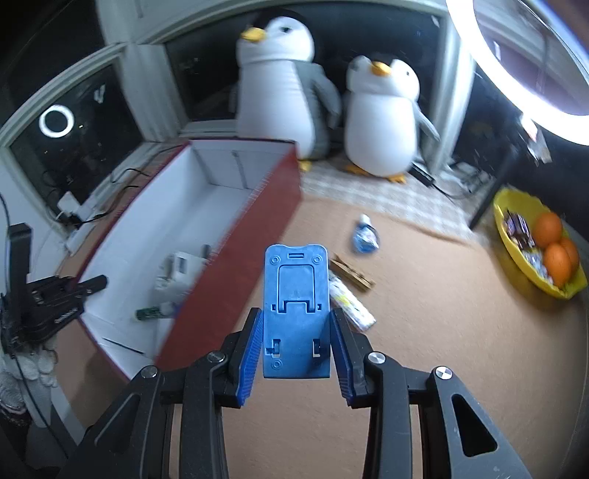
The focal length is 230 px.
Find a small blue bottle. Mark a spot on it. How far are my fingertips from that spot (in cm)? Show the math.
Where the fingertips would meet: pixel (297, 318), depth ~ 12.9 cm
Small blue bottle: pixel (364, 238), depth ~ 27.3 cm
Forward = object depth - fingertip depth = 27.3 - 12.9 = 14.4 cm
Right of the fingertips ~ 8.5 cm
Down from the fingertips ~ -5.8 cm
Straight-line distance = sqrt(forward**2 + right**2 + down**2) = sqrt(14.4**2 + 8.5**2 + (-5.8)**2) = 17.7 cm
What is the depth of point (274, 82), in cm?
27.0
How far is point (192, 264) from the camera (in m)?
0.239
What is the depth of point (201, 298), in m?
0.170
